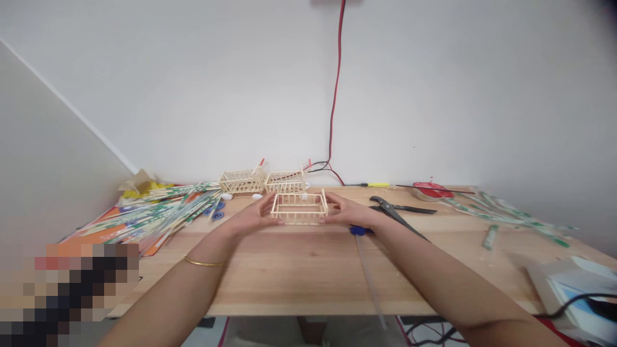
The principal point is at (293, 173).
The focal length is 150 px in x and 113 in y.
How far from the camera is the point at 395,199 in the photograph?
1.571 ft

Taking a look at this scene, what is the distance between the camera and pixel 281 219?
0.342 metres

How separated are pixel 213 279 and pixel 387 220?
1.110 feet

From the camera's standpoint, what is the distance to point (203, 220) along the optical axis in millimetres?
417

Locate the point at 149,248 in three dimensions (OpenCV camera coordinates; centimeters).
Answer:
(-31.2, 21.6, 33.2)

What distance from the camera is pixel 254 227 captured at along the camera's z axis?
1.027 feet

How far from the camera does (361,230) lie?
1.186ft

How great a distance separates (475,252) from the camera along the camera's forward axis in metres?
0.328

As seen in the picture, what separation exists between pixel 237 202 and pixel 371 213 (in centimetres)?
38.4

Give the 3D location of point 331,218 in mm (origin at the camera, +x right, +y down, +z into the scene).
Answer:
(80, 124, 320)

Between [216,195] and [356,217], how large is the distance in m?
0.411

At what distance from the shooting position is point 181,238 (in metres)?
0.367

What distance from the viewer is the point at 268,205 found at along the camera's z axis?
39.7 cm

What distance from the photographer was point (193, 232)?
38.6cm

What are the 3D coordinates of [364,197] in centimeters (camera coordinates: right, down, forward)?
(23.1, 10.2, 49.5)
